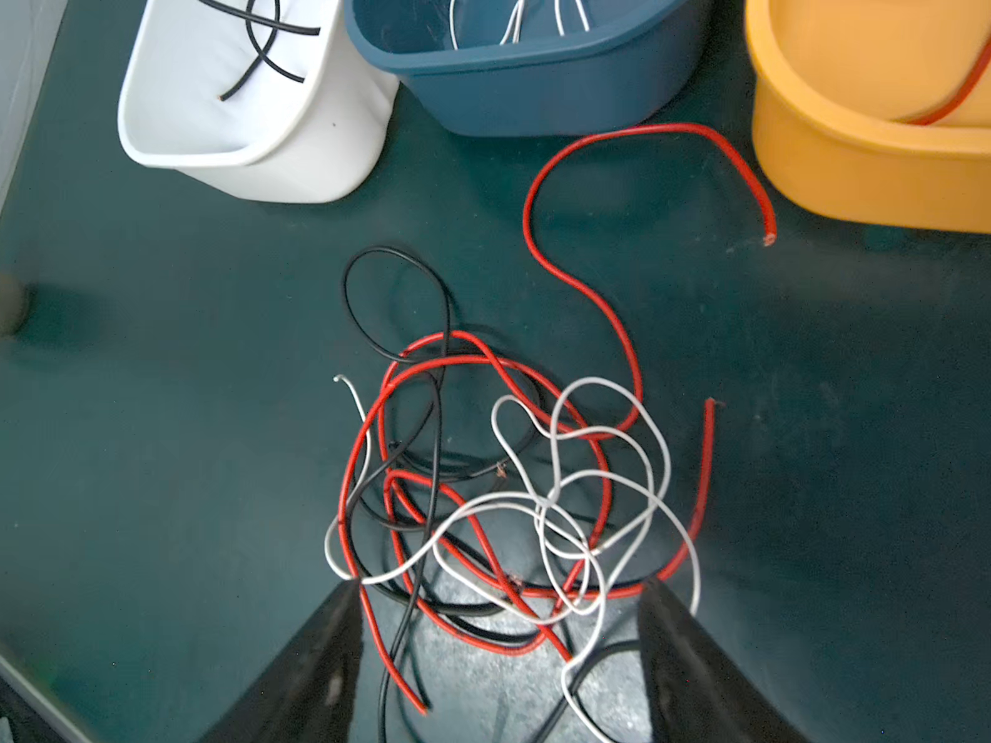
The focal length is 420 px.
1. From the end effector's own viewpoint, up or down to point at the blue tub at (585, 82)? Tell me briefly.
Up, toward the blue tub.
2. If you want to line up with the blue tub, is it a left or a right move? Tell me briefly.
It's right for the blue tub.
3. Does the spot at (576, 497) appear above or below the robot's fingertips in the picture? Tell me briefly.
In the picture, the spot at (576, 497) is above the robot's fingertips.
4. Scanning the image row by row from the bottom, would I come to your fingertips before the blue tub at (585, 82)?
Yes.
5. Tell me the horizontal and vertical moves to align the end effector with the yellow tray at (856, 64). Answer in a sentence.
Move 14.4cm right and 11.1cm up to align with the yellow tray.
